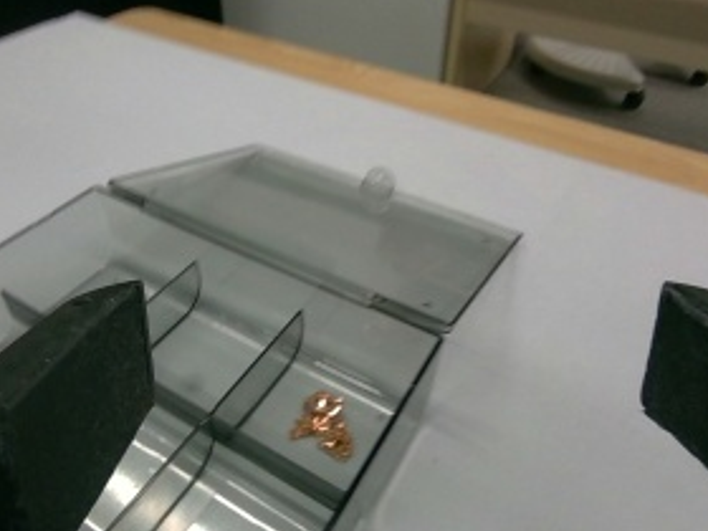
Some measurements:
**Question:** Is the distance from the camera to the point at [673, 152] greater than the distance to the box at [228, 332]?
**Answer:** yes

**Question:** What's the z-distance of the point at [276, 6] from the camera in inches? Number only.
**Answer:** 59.9

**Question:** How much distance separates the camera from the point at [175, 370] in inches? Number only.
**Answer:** 9.2

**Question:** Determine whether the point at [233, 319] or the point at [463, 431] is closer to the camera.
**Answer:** point at [463, 431]

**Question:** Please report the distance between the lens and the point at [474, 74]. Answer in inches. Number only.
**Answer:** 62.5

